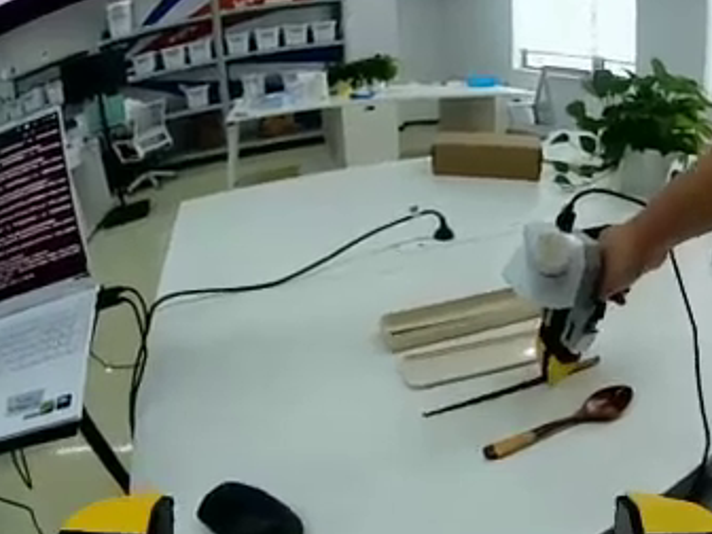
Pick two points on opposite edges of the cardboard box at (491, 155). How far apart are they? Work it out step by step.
True size ≈ 28.1 cm
Edge pixels: (433, 153), (541, 157)
Apparent size = √((541 − 433)² + (157 − 153)²) = 108 px
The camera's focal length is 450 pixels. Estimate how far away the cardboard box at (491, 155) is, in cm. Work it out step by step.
Depth = focal length × true size / apparent size = 450 × 28.1 / 108 = 117.1 cm
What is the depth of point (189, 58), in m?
3.799
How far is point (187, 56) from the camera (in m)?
3.780
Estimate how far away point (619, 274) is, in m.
0.390
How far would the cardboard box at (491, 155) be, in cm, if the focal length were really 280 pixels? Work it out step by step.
Depth = focal length × true size / apparent size = 280 × 28.1 / 108 = 72.9 cm
